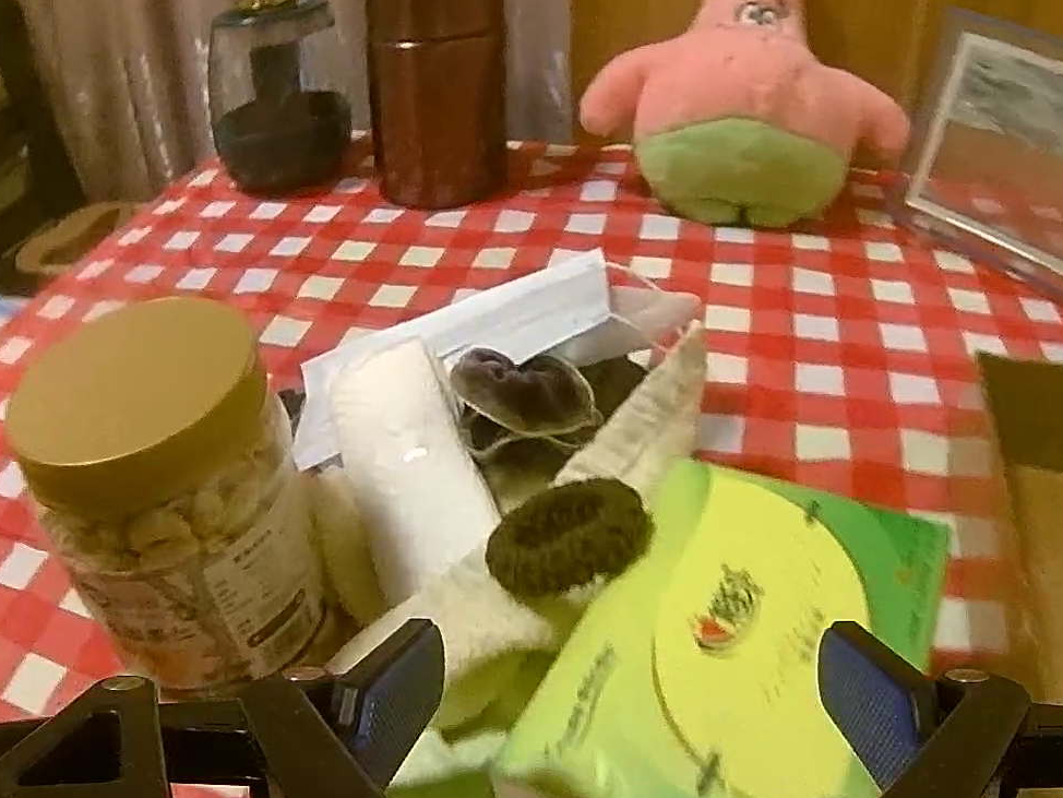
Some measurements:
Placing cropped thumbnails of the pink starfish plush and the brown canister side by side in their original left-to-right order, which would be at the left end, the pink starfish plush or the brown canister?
the brown canister
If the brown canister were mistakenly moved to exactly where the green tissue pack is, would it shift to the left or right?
right
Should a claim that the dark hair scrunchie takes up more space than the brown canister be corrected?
yes
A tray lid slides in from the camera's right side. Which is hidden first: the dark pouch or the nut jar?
the dark pouch
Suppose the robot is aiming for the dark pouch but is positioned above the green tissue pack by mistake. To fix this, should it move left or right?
left
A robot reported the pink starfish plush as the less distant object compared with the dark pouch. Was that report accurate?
no
